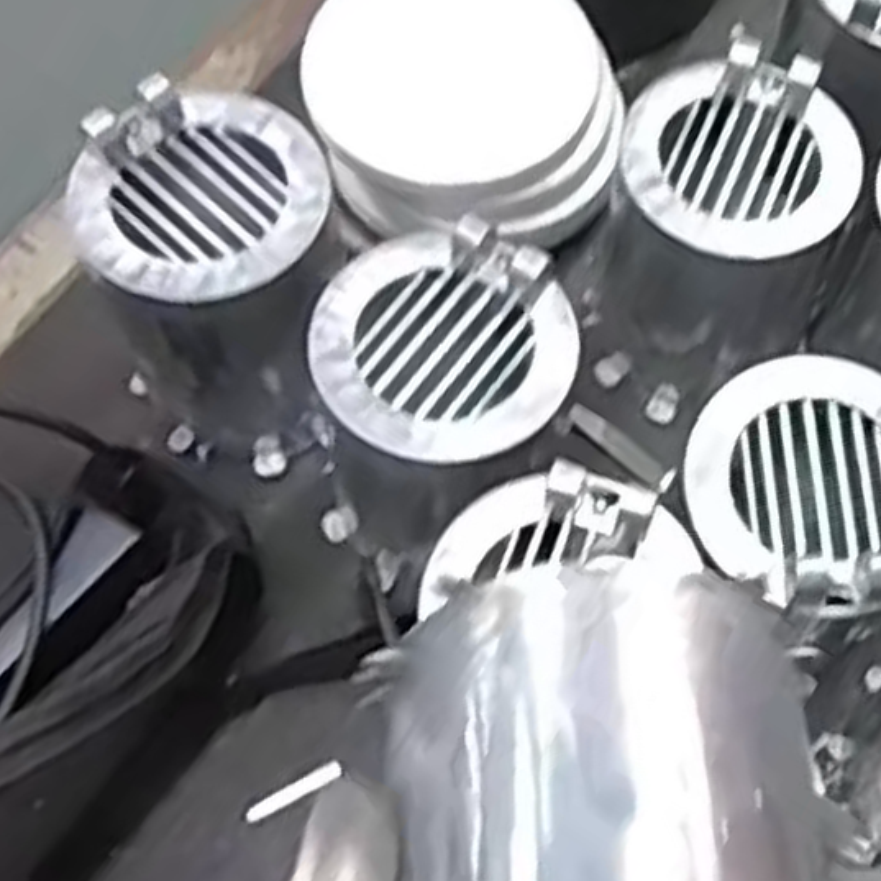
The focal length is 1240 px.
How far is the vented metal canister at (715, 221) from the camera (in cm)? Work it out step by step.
Edge pixels: (811, 62), (650, 453)
Real span ≈ 16.8 cm
Apparent span = √((811 - 650)² + (453 - 62)²) = 423 px
Depth = focal length · real span / apparent span = 1240 · 16.8 / 423 = 49.2 cm
